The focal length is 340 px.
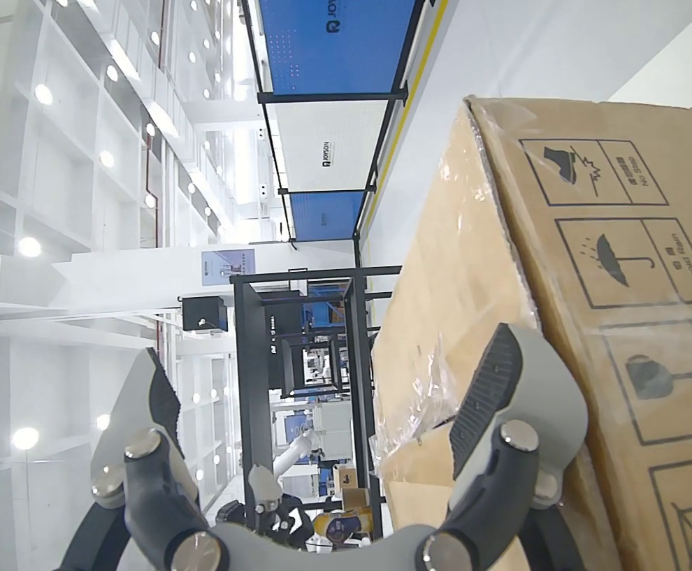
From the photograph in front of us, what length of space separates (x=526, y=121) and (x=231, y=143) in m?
6.703

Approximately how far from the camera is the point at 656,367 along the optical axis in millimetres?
88

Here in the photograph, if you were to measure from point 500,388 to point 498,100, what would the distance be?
0.114 m

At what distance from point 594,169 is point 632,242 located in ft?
0.102

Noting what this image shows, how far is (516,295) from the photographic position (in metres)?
0.110

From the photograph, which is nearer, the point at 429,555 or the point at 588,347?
the point at 429,555

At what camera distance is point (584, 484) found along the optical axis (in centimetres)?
8.1

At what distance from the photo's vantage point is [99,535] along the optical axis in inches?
2.48

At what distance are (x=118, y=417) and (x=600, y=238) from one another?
0.495 feet

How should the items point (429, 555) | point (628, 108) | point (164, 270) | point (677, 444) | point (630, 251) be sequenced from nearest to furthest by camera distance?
point (429, 555) < point (677, 444) < point (630, 251) < point (628, 108) < point (164, 270)

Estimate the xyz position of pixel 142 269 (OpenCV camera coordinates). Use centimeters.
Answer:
(-218.2, -13.7, 351.7)

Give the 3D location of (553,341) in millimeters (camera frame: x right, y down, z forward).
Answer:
(61, 17, 98)

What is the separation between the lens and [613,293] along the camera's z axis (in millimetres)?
98

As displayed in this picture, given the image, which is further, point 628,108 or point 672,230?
point 628,108

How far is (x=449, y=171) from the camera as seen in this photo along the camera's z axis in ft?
0.504

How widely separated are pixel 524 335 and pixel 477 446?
0.112 feet

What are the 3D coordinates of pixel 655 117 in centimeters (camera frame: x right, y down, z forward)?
(12.9, -7.1, 13.9)

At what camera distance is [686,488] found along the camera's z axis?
74mm

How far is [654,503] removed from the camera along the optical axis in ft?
0.238

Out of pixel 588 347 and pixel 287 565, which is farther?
pixel 588 347

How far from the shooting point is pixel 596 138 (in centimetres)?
12.9

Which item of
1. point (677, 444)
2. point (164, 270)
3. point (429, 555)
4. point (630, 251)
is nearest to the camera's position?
point (429, 555)

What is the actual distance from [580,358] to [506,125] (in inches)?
3.49
